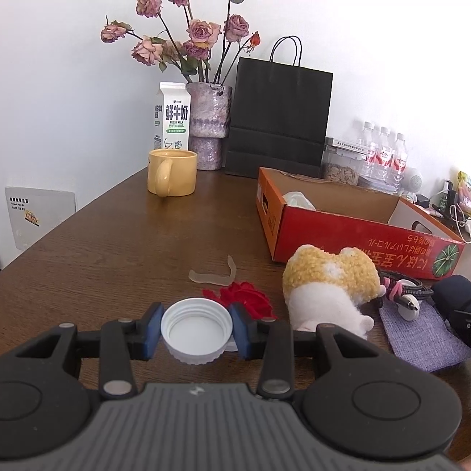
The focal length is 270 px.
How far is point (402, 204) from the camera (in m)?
0.443
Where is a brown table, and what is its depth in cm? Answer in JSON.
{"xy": [91, 261], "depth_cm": 29.2}
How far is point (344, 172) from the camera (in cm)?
63.5
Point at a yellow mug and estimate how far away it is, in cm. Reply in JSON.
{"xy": [172, 178], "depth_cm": 48.2}
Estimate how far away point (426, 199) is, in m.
0.664
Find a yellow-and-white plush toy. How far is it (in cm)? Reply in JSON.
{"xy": [326, 286], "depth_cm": 19.7}
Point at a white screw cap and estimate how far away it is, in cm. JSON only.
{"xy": [196, 322], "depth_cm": 13.2}
